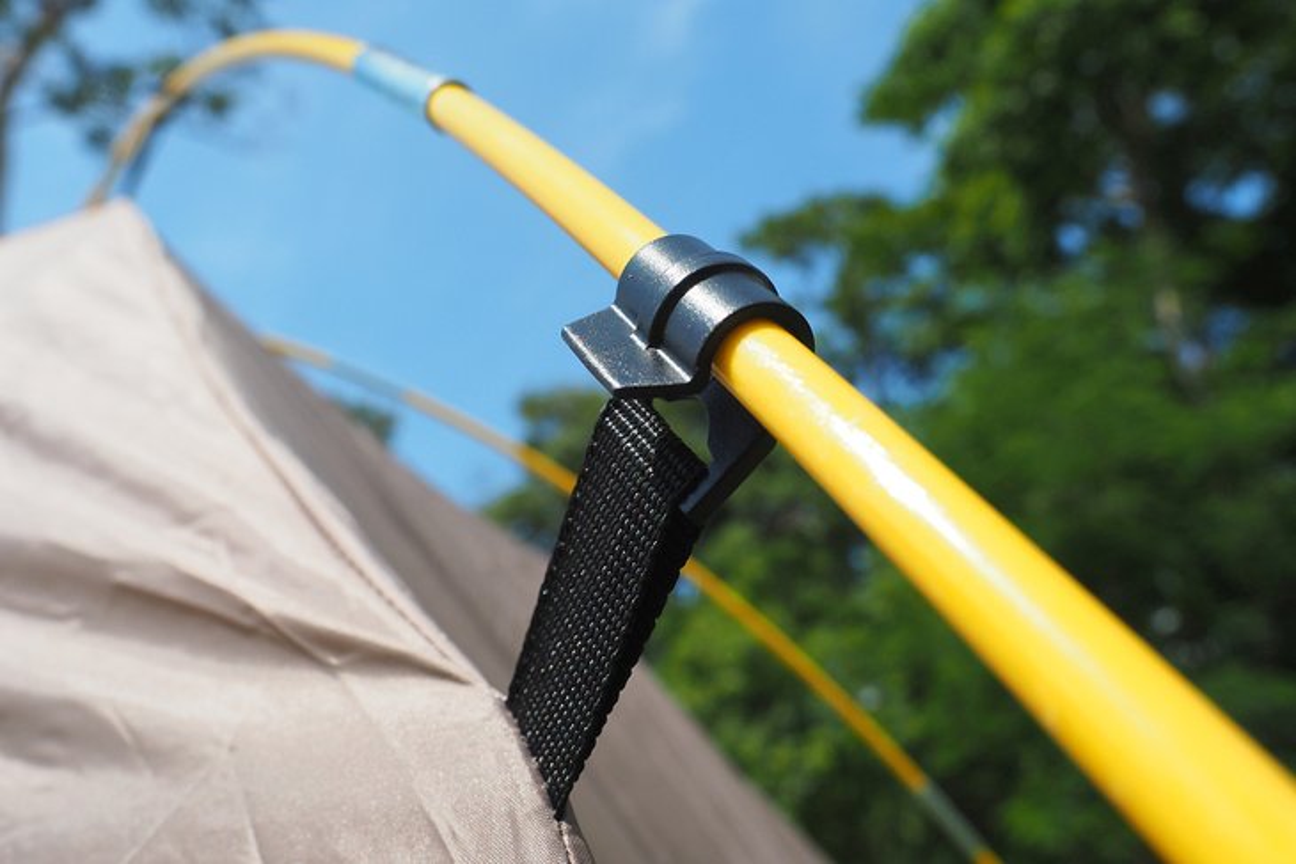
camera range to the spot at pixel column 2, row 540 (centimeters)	30
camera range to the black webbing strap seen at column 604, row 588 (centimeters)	25
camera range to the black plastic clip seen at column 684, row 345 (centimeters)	24
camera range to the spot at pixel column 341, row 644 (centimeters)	28
